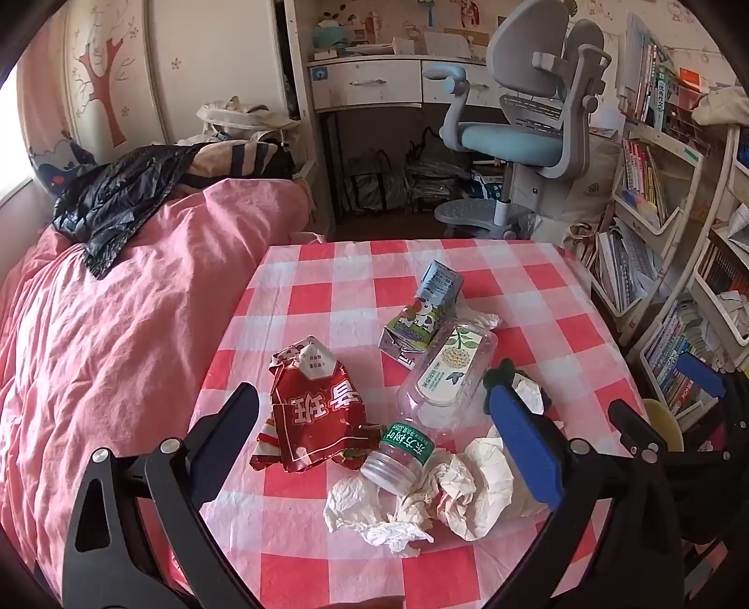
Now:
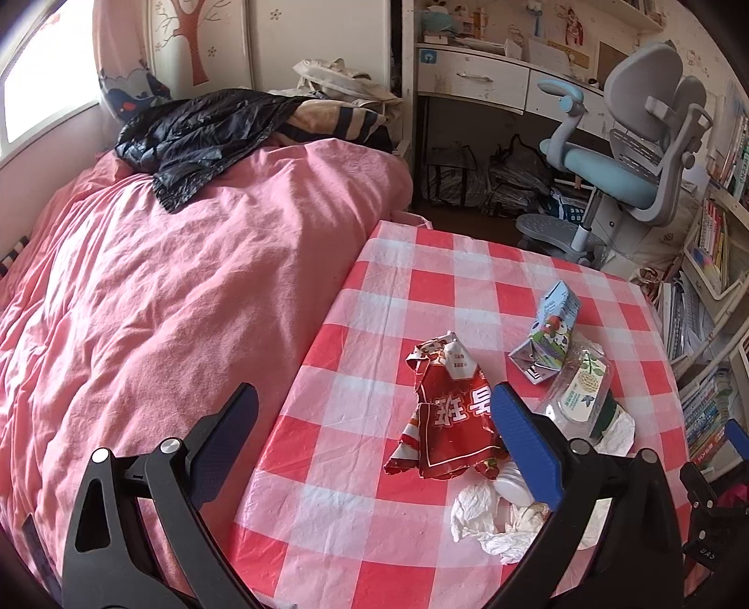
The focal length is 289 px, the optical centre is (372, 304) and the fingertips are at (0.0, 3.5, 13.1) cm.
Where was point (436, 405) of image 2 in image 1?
[291, 405]
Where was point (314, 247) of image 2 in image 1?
[205, 286]
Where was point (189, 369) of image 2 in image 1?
[116, 406]
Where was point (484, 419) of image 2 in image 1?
[341, 413]
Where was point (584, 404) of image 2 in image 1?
[450, 382]
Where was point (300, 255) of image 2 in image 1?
[192, 296]
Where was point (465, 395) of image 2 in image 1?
[325, 392]
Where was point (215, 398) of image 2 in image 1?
[136, 425]
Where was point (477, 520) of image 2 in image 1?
[353, 511]
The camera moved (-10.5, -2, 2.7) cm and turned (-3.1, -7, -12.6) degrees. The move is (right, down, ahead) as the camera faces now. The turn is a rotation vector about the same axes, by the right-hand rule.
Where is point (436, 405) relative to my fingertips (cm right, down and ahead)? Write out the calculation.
Same point in image 1: (291, 405)
Lens distortion: too large to triangulate
Depth ≈ 21.0 cm
Right of the camera ≈ 4.9 cm
Down from the camera ≈ 7.8 cm
From the fingertips = (right, down, depth) − fingertips = (4.9, 7.8, 21.0) − (0.0, 3.5, 13.1) = (4.9, 4.3, 7.9) cm
Would the fingertips close on that exact spot? no
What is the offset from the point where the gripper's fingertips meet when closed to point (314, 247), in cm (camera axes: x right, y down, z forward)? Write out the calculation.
Same point in image 1: (205, 286)
Lens distortion: too large to triangulate
Depth ≈ 35.2 cm
Right of the camera ≈ -7.3 cm
Down from the camera ≈ -7.1 cm
From the fingertips = (right, down, depth) − fingertips = (-7.3, -7.1, 35.2) − (0.0, 3.5, 13.1) = (-7.3, -10.6, 22.1) cm
Would the fingertips close on that exact spot? no
